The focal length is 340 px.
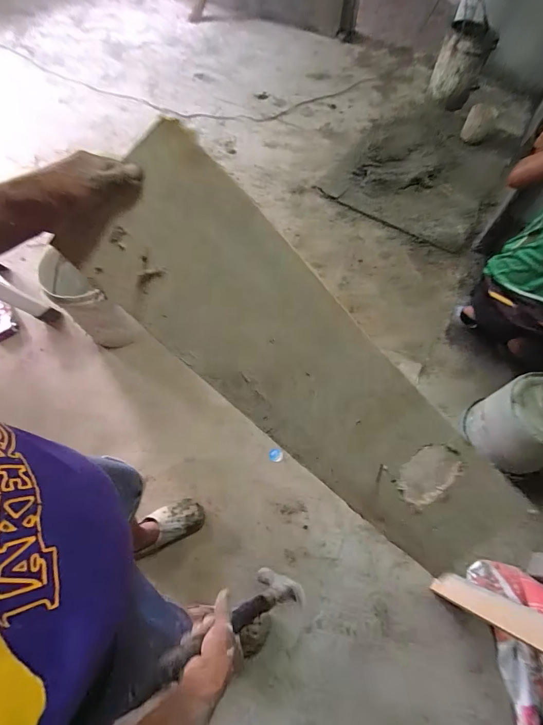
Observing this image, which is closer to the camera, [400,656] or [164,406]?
[400,656]

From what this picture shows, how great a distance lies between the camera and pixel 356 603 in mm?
1121

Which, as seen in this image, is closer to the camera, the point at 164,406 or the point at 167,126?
the point at 167,126

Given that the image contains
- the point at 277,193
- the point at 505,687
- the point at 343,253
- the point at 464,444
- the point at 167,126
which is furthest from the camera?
the point at 277,193

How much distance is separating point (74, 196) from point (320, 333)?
0.33 m

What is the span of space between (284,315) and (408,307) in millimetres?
1450

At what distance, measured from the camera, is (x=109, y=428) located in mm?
1374

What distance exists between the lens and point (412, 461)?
56.6 centimetres

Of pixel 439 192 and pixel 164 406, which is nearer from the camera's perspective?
pixel 164 406

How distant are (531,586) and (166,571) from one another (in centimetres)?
120.2

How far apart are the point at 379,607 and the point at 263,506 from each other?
1.604ft

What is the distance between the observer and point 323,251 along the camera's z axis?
188.4 centimetres

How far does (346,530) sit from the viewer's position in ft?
3.98

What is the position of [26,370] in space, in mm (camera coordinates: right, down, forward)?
(-1061, 35, 1489)

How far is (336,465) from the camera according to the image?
1.818 feet

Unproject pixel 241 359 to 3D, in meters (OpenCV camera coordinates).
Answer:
(-0.042, -0.005, 0.490)

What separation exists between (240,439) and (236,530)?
323 millimetres

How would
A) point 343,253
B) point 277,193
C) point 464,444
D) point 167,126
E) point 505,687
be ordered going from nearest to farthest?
point 167,126, point 464,444, point 505,687, point 343,253, point 277,193

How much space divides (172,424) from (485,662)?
4.225 feet

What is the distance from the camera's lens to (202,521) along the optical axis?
1168mm

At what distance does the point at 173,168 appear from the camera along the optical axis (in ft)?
1.32

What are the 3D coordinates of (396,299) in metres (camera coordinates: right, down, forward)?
(0.645, -0.323, 1.775)

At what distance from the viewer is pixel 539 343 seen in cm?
136.1
